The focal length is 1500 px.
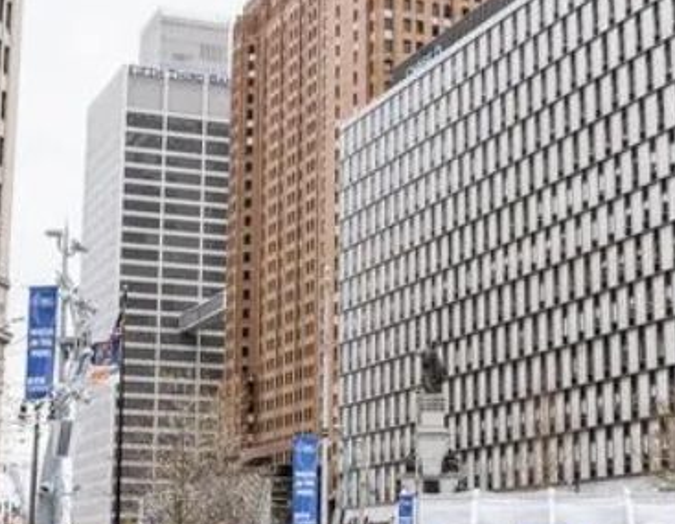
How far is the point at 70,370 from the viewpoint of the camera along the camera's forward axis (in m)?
40.4

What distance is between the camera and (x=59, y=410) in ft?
128

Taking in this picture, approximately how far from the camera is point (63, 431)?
1524 inches

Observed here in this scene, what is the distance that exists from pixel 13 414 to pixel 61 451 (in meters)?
24.3

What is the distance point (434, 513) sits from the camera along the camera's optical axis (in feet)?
178

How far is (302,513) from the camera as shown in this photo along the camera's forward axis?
163 feet

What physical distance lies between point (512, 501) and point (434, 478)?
8586 millimetres

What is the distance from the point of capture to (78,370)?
133ft

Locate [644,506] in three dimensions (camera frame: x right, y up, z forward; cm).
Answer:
(1128, -899, 5475)

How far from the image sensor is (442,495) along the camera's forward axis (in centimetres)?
5670

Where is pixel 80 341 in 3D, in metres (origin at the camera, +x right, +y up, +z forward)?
(-6.94, -2.13, 40.95)

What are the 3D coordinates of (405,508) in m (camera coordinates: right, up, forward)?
(2.47, -8.89, 54.24)

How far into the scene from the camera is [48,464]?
1557 inches

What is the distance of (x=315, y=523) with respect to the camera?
50052 mm
